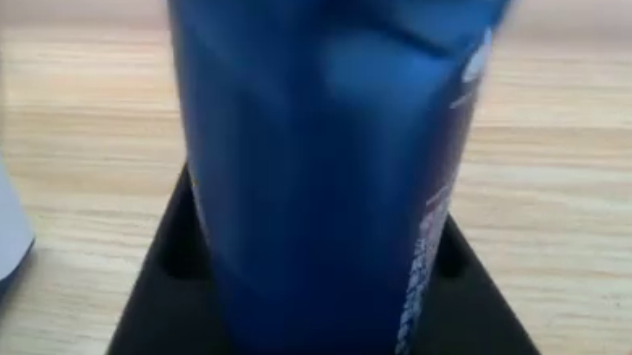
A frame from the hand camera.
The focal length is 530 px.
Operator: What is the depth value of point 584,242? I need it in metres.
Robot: 0.214 metres
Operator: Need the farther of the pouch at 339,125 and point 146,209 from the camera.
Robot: point 146,209
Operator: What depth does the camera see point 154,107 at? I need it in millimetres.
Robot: 265 millimetres
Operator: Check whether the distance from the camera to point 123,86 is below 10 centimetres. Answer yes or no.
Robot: no
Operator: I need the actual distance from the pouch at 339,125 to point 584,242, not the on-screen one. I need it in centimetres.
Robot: 19.4 centimetres
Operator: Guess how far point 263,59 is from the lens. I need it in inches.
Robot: 1.8 inches
